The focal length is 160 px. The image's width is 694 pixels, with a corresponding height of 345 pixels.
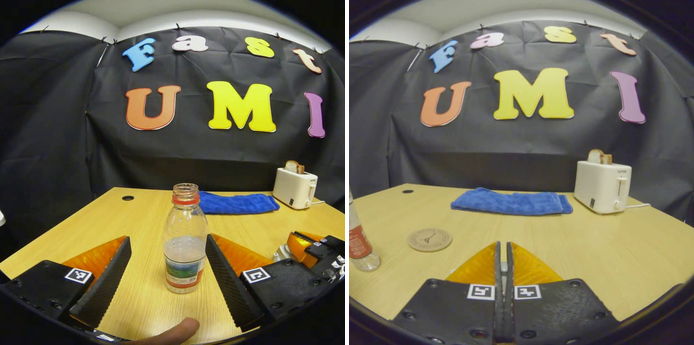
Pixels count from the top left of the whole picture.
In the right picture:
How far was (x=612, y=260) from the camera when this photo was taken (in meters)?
0.20

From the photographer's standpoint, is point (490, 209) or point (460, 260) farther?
point (490, 209)

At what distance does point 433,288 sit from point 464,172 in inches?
29.71

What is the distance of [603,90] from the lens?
57.5cm

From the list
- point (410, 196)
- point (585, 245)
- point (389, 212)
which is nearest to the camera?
point (585, 245)

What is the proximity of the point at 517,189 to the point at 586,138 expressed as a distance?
1.342 ft

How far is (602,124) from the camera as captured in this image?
60.7 cm

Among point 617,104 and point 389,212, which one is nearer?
point 389,212

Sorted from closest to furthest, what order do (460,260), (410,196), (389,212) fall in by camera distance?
(460,260) → (389,212) → (410,196)

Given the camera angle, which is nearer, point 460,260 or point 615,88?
point 460,260

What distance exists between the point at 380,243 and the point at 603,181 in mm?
578

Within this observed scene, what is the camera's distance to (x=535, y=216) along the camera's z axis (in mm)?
422

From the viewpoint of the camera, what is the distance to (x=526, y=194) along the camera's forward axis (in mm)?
551

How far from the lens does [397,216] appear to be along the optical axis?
0.32 m

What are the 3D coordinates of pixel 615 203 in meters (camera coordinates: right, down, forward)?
(0.289, 0.096, 0.415)

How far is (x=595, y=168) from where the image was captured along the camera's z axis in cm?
46.2

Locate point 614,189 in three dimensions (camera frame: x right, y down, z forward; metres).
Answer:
(0.276, 0.049, 0.412)

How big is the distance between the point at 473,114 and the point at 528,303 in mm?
814

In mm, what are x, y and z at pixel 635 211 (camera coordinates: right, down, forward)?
(399, 135, 429)

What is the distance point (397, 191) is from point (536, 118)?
0.75 meters

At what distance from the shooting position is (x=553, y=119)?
25.81 inches

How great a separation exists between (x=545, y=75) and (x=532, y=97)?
0.16m

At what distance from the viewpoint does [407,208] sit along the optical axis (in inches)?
15.14
